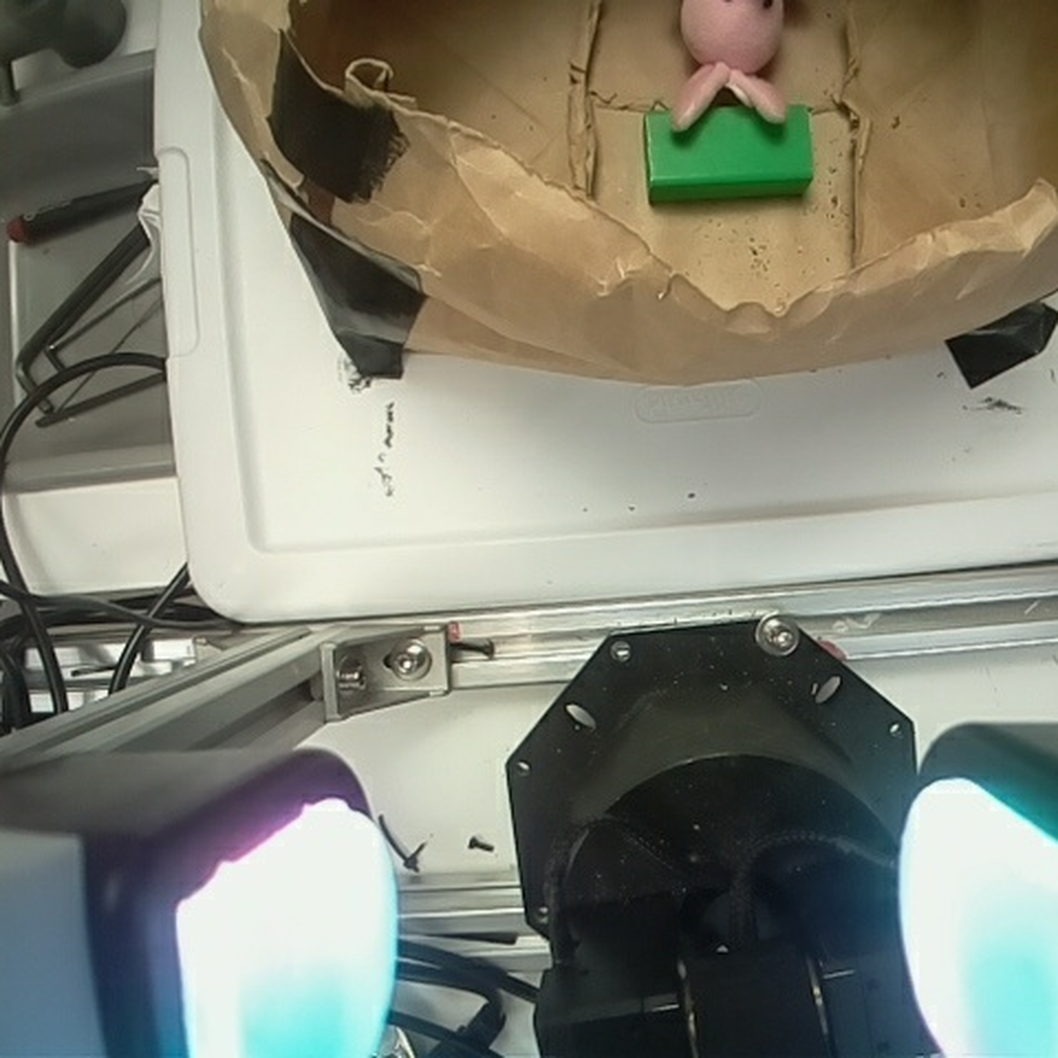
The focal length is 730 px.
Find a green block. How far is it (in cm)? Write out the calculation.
Location: (726, 157)
Opposite edges: (647, 157), (812, 149)
Size in the image = √((812 - 647)² + (157 - 149)²) = 165 px
Physical size ≈ 6.2 cm
Distance = focal length × physical size / size in the image = 730 × 6.2 / 165 = 27.4 cm
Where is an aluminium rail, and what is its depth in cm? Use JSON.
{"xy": [545, 649], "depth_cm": 29.9}
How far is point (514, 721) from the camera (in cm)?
31.3
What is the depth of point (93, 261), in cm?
40.8
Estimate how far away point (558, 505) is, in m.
0.292
